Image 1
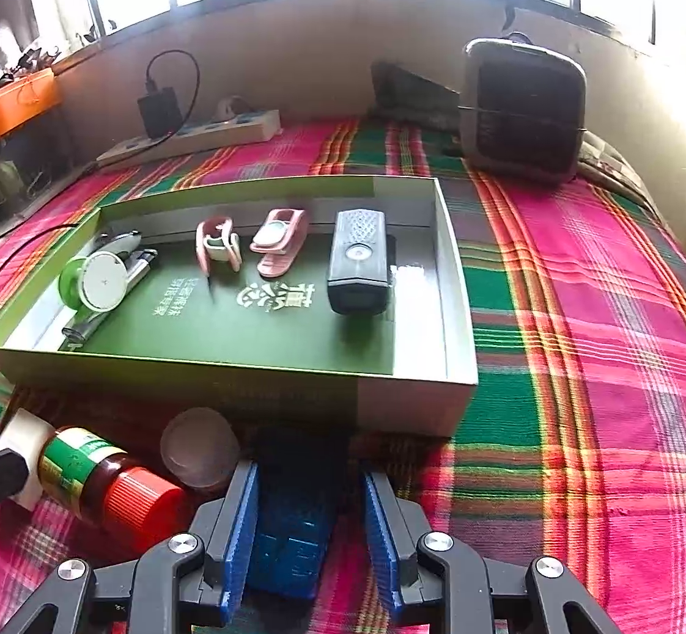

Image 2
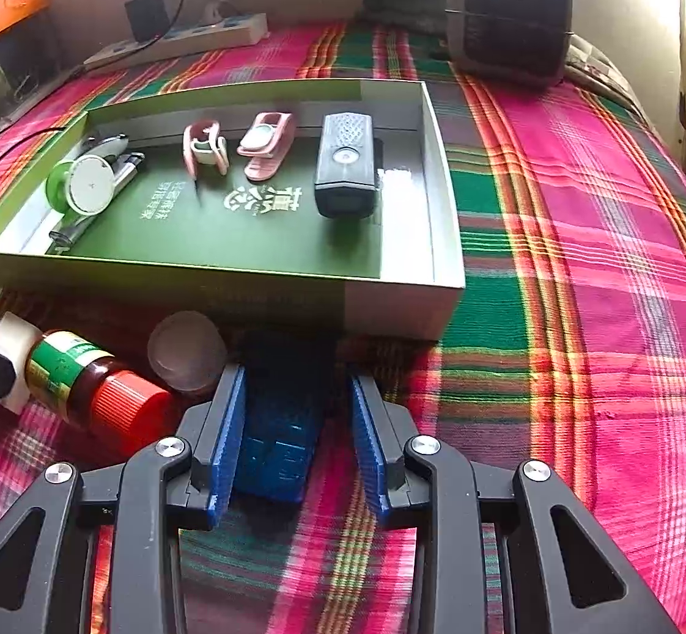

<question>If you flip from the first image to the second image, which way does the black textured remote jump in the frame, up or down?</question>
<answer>up</answer>
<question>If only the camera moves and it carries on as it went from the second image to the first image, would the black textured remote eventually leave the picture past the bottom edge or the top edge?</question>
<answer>the bottom edge</answer>
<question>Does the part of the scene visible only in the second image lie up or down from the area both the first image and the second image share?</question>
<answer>down</answer>
